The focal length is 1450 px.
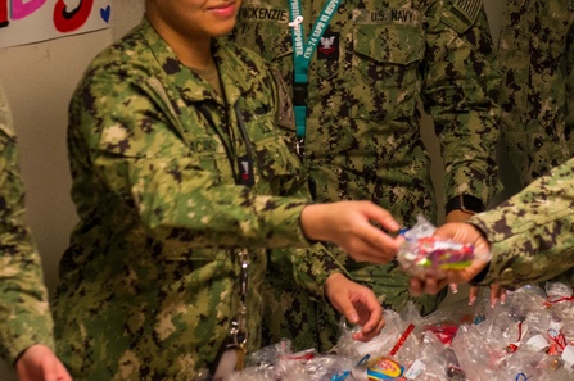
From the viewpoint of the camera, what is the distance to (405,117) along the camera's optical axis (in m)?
3.94

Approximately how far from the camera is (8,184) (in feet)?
9.44

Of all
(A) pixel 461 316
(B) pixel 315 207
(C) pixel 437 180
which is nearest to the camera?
(B) pixel 315 207

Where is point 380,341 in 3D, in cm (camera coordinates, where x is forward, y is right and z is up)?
(334, 22, -35)

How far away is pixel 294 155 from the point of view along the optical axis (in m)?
3.26

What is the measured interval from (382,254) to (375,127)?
1.21m

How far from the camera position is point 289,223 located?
2744 millimetres

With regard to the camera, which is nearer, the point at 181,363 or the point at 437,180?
the point at 181,363

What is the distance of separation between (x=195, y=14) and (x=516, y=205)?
0.81 meters

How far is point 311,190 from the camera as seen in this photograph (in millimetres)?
3925

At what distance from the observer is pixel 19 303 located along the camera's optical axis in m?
2.85

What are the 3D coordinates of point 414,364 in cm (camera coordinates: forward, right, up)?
(323, 28, -39)

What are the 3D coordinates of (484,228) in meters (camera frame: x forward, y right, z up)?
(2.81, 0.38, -0.07)

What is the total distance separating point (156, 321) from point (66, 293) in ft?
0.76

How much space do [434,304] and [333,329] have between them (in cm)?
40

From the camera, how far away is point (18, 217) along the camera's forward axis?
9.53 feet

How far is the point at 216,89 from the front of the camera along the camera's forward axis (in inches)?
126

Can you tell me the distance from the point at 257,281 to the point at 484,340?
54 cm

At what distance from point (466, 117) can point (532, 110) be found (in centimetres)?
70

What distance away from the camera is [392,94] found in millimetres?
3877

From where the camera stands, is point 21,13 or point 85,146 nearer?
point 85,146

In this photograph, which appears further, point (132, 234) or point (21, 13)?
point (21, 13)

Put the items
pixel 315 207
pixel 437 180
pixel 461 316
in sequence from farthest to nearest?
pixel 437 180 → pixel 461 316 → pixel 315 207
